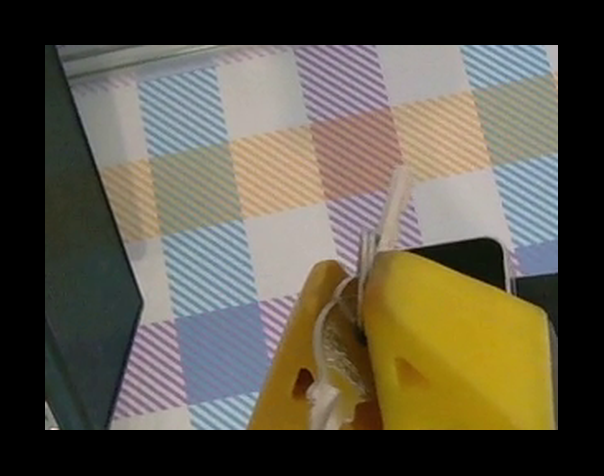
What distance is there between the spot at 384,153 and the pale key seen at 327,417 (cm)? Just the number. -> 61.1
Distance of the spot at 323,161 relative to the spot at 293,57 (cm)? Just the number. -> 12.4
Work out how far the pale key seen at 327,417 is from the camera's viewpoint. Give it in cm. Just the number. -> 9.0
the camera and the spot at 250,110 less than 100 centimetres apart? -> yes
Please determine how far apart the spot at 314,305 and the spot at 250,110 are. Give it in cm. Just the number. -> 62.4
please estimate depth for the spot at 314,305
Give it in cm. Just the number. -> 10.2
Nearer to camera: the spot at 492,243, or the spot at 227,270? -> spot at 492,243
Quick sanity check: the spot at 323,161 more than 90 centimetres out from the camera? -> no
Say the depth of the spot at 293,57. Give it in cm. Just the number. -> 71.6
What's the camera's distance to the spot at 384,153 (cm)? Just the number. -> 68.5
